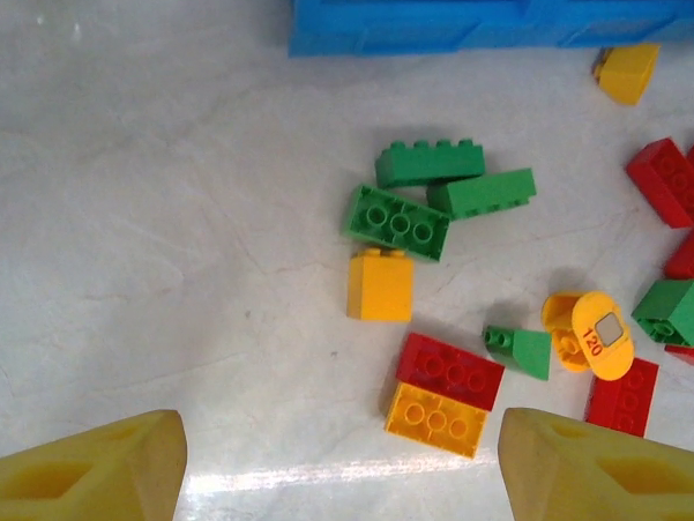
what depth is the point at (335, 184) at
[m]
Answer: 0.299 metres
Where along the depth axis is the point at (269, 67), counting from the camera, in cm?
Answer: 29.1 centimetres
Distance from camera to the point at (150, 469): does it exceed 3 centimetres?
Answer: Yes
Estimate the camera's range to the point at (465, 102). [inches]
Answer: 12.9 inches
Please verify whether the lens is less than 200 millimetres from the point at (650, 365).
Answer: No
